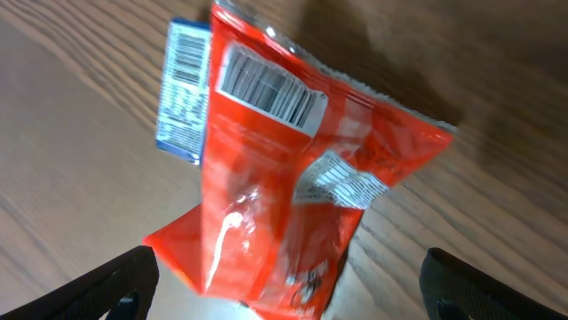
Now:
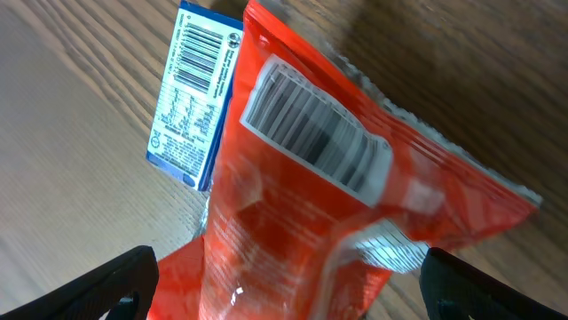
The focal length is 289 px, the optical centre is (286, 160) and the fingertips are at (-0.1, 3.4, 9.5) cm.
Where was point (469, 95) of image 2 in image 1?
[397, 60]
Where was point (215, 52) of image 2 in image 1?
[200, 53]
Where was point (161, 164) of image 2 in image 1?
[169, 148]
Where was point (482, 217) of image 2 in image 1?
[411, 147]
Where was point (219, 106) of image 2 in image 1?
[207, 93]
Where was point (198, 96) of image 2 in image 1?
[191, 89]
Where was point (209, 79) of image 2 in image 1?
[199, 74]
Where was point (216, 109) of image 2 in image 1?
[206, 97]
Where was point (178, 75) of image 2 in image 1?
[175, 74]
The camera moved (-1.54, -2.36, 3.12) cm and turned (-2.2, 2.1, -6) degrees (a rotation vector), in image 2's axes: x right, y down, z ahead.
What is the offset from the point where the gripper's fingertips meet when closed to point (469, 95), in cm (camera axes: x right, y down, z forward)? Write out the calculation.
Match in image 1: (397, 60)
Lens distortion: small
Corrected for the turn = (397, 60) rotated by (2.2, -2.1, 6) degrees = (397, 61)
Shift in x = 397 − 469 = -72 px
Pixels from centre = 397 − 286 = 111 px
Depth = (focal length × move right − pixels from centre × move ahead) ÷ shift = (289 × (-1.54) − 111 × 3.12) ÷ (-72) = (-445.06 − 346.32) ÷ (-72) = -791.38 ÷ (-72) = 11.0 cm
Right of the camera = (x − centre x) × depth ÷ focal length = (469 − 286) × 11.0 ÷ 289 = 7.0 cm
Down from the camera = (y − centre y) × depth ÷ focal length = (95 − 160) × 11.0 ÷ 289 = -2.5 cm
From the fingertips = (right, down, depth) − fingertips = (7.0, -2.5, 11.0) − (-0.1, 3.4, 9.5) = (7.1, -5.9, 1.5) cm
Is that point where the fingertips would close? no
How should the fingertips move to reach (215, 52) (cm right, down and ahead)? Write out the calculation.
Match in image 1: (200, 53)
Lens distortion: small
Corrected for the turn = (200, 53) rotated by (2.2, -2.1, 6) degrees = (200, 30)
Shift in y = 30 − 52 = -22 px
Pixels from centre = 30 − 160 = -130 px
Depth = (focal length × move down − pixels from centre × move ahead) ÷ shift = (289 × (-2.36) − (-130) × 3.12) ÷ (-22) = (-682.04 − (-405.6)) ÷ (-22) = -276.44 ÷ (-22) = 12.6 cm
Right of the camera = (x − centre x) × depth ÷ focal length = (215 − 286) × 12.6 ÷ 289 = -3.1 cm
Down from the camera = (y − centre y) × depth ÷ focal length = (52 − 160) × 12.6 ÷ 289 = -4.7 cm
From the fingertips = (right, down, depth) − fingertips = (-3.1, -4.7, 12.6) − (-0.1, 3.4, 9.5) = (-3.0, -8.1, 3.1) cm
Is that point where the fingertips would close? no
